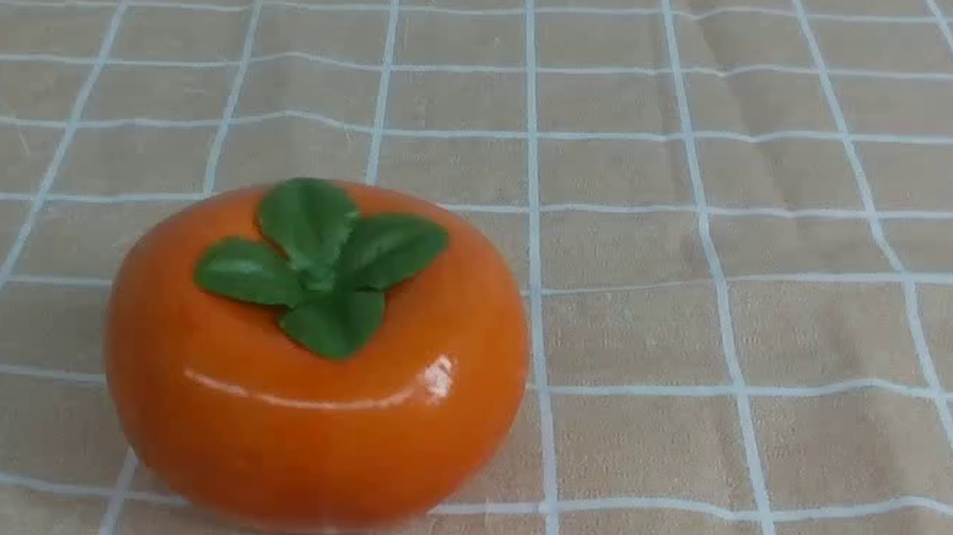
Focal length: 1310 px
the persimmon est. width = 8.7 cm.
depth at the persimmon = 25.4 cm.
